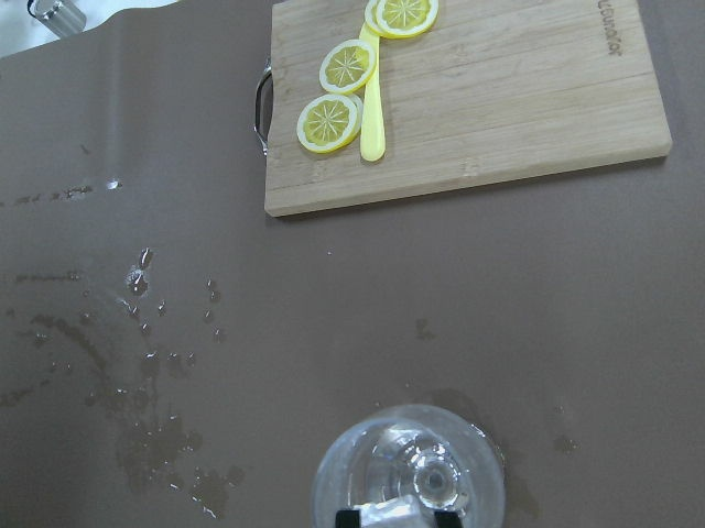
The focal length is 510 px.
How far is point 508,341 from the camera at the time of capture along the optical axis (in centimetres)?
37.7

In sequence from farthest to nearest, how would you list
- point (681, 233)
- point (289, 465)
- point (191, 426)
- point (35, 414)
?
point (35, 414) > point (191, 426) > point (289, 465) > point (681, 233)

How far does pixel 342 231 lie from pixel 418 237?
0.069m

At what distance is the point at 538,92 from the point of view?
412 mm

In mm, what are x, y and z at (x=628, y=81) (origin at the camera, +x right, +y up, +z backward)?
(211, 139, -390)

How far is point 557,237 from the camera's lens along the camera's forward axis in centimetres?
38.8

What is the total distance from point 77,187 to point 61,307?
5.49 inches

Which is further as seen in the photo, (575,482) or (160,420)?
(160,420)

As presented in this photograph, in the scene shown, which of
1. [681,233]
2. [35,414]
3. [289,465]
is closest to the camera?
[681,233]

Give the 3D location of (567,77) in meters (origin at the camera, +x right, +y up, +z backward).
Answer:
(0.171, 0.148, -0.407)

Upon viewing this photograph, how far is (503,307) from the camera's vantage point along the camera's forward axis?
1.264 ft

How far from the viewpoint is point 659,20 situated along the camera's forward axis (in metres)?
0.414

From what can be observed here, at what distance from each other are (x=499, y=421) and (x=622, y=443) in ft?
0.259

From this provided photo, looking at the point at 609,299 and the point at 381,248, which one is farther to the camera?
the point at 381,248

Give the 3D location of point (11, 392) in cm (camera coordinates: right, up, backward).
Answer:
(-34.7, -13.2, -51.4)

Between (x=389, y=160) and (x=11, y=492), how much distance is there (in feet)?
1.539

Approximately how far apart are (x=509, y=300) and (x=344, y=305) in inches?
5.23

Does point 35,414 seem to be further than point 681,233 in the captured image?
Yes

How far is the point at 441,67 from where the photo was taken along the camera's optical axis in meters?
0.448

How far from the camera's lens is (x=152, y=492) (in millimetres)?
432

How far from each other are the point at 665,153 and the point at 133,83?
1.809ft

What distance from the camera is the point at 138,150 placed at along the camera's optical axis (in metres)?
0.560

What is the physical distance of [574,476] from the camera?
33.8 cm
